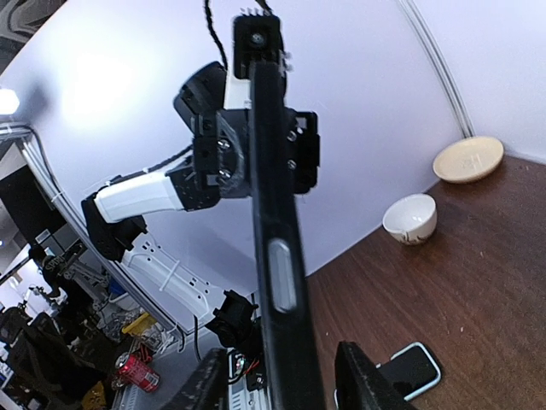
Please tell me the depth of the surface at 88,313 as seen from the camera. 288.2 centimetres
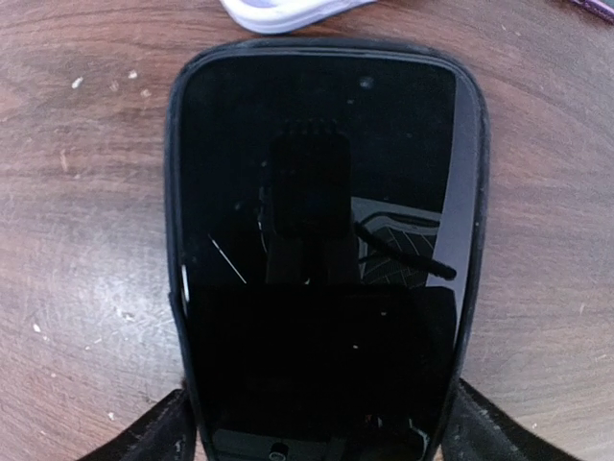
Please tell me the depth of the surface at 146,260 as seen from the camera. 8.4 centimetres
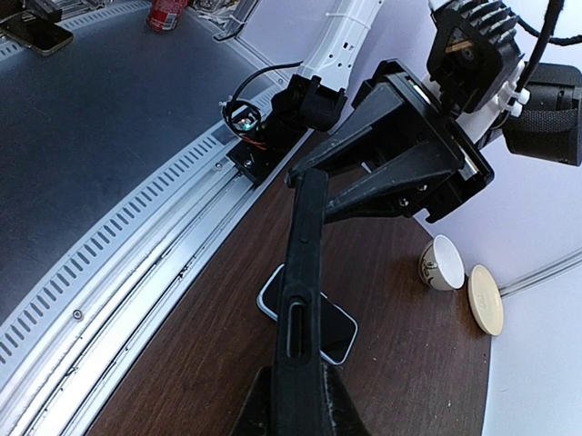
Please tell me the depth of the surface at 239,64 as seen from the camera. 57.9 centimetres
